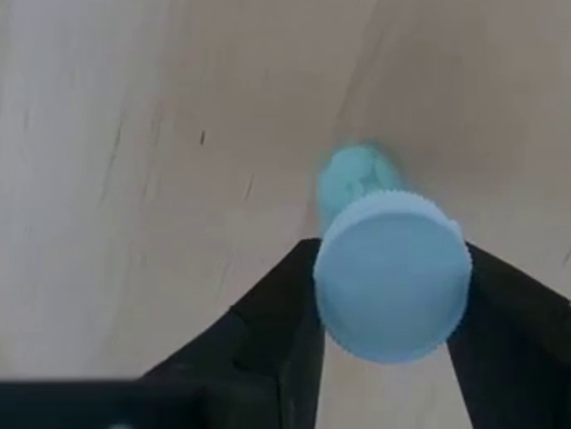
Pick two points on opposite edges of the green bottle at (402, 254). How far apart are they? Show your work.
Physical span ≈ 2.5 cm
Edges: (317, 254), (469, 254)
Span in pixels = 469 - 317 = 152 px
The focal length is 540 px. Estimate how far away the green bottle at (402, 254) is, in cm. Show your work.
Distance = focal length × physical span / span in pixels = 540 × 2.5 / 152 = 8.9 cm
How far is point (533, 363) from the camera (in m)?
0.067
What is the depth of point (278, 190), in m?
0.149
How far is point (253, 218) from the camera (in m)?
0.152
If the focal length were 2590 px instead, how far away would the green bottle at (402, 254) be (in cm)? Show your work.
Distance = focal length × physical span / span in pixels = 2590 × 2.5 / 152 = 42.6 cm
